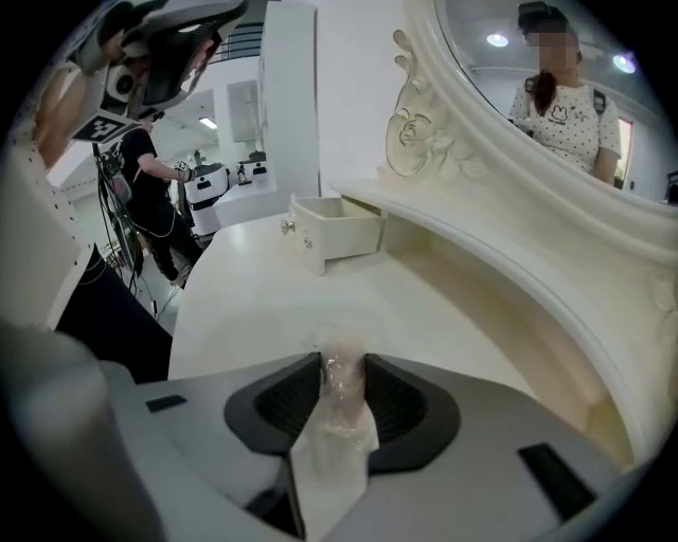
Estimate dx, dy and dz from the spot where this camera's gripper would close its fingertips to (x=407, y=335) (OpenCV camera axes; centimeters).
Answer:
(7.1, 0.5, 3.4)

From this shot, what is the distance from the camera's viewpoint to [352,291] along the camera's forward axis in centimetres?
18.9

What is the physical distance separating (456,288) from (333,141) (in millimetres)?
731

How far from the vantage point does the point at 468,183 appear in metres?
0.165

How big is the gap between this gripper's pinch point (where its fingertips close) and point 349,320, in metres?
0.053

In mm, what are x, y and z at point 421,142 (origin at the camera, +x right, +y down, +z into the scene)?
(134, -217, 203)

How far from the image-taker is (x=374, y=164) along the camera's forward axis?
381 mm

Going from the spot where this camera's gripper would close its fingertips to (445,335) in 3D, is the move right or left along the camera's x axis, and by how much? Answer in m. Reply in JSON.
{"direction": "right", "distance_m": 0.112}

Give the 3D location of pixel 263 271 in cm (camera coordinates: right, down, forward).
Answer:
(-11.2, -0.4, 22.0)

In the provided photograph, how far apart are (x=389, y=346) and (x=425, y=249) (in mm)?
210

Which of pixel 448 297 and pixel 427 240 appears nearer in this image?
pixel 448 297

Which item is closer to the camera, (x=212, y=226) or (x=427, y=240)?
(x=427, y=240)

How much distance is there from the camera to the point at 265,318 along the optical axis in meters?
0.156

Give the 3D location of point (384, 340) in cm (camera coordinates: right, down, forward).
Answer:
(4.0, 6.1, 13.7)

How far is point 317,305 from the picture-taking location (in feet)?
0.562

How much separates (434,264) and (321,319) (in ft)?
0.644

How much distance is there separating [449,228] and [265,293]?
0.711 ft

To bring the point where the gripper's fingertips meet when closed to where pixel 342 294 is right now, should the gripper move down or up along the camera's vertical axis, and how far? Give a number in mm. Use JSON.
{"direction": "up", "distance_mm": 29}

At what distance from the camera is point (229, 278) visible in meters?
0.206

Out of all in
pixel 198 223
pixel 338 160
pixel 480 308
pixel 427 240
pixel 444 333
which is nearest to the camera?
pixel 444 333

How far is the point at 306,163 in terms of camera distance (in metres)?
0.783

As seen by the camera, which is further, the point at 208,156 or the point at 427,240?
the point at 208,156

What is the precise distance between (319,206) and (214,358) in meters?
0.312

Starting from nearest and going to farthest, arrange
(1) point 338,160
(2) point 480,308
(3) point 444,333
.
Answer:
(3) point 444,333, (2) point 480,308, (1) point 338,160

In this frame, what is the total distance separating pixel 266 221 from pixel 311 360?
0.393m

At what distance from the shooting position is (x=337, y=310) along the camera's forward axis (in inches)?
6.55

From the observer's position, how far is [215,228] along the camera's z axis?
5.675 feet
